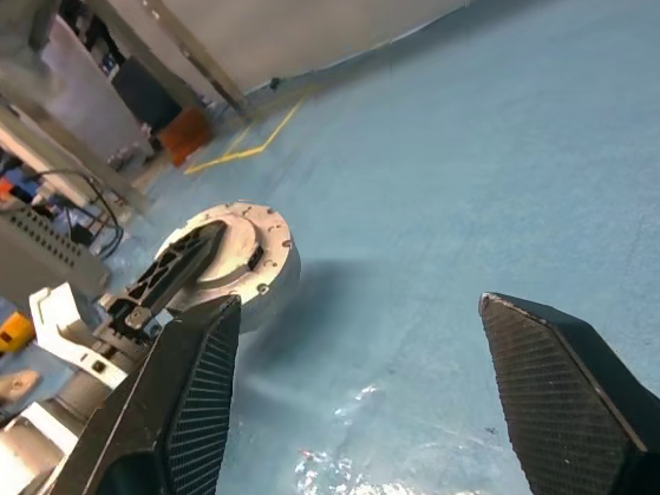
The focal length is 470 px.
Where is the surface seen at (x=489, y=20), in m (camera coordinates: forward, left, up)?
(0.461, -0.153, 0.219)

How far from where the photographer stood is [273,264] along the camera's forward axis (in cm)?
27.1

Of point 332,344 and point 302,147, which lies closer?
point 332,344

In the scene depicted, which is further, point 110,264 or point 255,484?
point 110,264

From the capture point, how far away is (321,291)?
323 mm

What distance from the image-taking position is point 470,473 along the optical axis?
0.179 m

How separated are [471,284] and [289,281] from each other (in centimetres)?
10.3

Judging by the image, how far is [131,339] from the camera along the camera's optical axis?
253mm

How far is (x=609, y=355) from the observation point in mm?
74

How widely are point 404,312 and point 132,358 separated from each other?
147 millimetres

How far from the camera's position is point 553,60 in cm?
34.3

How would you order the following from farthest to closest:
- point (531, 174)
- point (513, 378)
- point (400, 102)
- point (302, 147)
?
point (302, 147) → point (400, 102) → point (531, 174) → point (513, 378)

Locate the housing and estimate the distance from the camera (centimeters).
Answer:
(230, 259), 27.1 centimeters

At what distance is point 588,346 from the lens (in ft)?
0.246

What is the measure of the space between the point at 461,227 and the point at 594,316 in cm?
10.0

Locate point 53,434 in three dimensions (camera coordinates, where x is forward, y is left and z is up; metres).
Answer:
(0.219, 0.135, -0.091)

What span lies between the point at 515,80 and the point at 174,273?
0.281m

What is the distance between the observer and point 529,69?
13.97 inches
